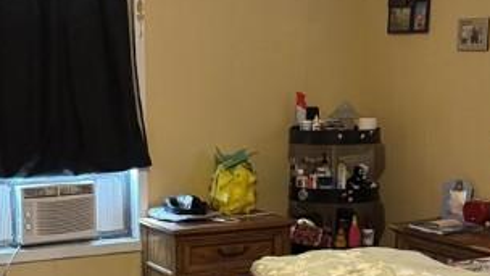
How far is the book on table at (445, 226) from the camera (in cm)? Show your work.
Edges: (407, 225), (475, 227)
Real size ≈ 32.8 cm
Apparent size = sqrt((475 - 407)^2 + (227 - 225)^2) = 68 px
Focal length ≈ 880 px
Depth = focal length * real size / apparent size = 880 * 32.8 / 68 = 424.5 cm
